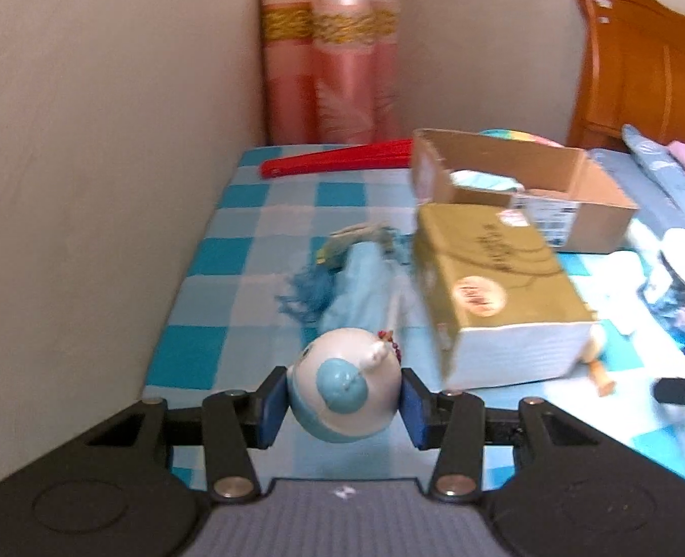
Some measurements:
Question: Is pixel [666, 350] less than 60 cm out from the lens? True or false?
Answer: True

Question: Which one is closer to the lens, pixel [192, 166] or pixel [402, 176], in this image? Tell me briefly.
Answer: The nearer one is pixel [192, 166].

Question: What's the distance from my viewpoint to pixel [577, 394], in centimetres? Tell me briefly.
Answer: That's 21.7 cm.

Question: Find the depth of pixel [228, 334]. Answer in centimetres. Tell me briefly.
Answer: About 26.2 cm from the camera.

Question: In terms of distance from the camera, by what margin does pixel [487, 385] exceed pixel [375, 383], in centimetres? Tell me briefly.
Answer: Close to 10.1 cm.

